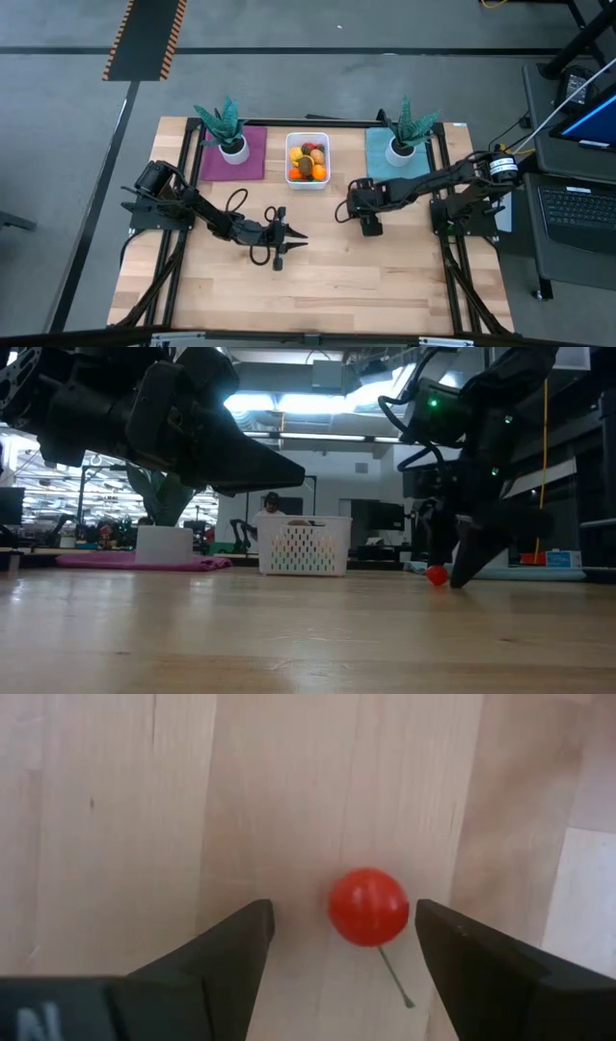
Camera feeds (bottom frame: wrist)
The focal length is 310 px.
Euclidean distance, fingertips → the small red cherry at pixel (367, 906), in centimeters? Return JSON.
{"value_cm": 1.8}
